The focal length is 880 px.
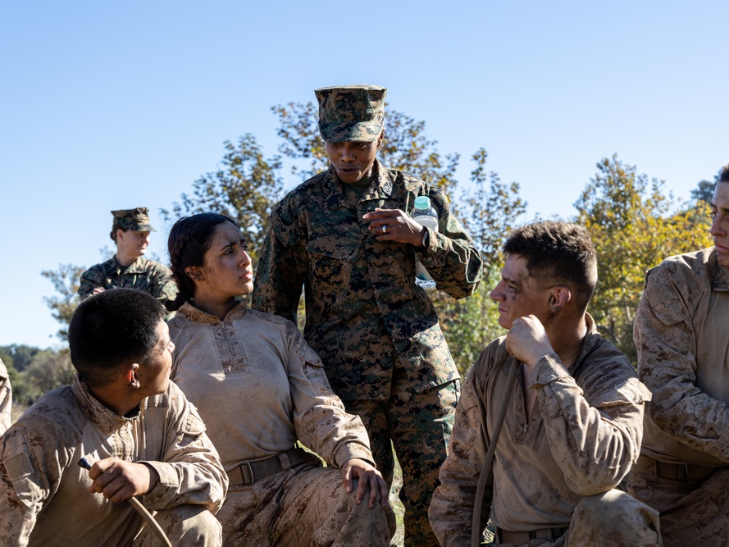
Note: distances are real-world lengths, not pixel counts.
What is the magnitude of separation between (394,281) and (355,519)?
148 centimetres

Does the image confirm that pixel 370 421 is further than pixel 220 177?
No

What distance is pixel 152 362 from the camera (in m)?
3.31

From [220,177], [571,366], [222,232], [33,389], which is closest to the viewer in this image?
[571,366]

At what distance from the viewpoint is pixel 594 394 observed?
132 inches

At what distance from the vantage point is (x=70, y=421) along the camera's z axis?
3185 millimetres

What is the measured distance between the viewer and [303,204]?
15.8 ft

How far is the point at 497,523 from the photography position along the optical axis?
349 centimetres

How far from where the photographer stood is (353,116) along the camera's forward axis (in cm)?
474

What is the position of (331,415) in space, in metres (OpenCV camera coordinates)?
(-0.15, 0.66, 4.10)

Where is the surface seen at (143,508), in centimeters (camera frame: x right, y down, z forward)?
(-77, 82, 312)

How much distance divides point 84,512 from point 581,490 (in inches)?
69.9

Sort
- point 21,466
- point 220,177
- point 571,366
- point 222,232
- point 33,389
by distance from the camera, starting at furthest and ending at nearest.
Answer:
1. point 33,389
2. point 220,177
3. point 222,232
4. point 571,366
5. point 21,466

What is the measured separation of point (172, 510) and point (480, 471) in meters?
1.21

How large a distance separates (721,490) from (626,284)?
14.4 m

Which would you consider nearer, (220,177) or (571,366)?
(571,366)

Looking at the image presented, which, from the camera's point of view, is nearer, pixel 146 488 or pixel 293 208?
pixel 146 488

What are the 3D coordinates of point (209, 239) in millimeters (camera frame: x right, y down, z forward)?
(-771, -171, 4416)

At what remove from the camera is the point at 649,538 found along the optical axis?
304 cm

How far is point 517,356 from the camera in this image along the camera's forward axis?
3.30 metres

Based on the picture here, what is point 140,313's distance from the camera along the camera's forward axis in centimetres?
333

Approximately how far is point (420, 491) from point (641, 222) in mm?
16624

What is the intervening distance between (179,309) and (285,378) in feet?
2.18
